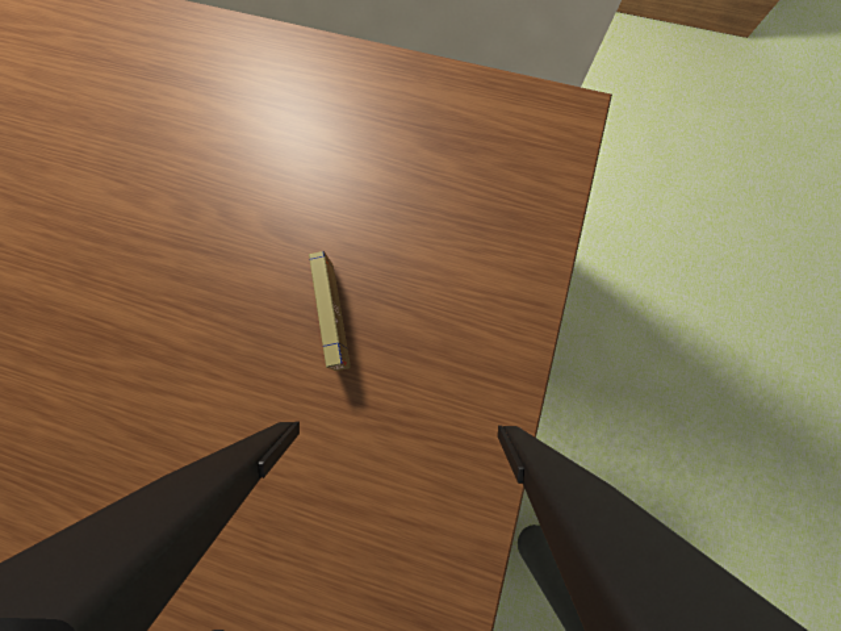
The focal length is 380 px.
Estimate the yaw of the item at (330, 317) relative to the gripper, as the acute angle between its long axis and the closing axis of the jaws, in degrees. 77
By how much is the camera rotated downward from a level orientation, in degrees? 76
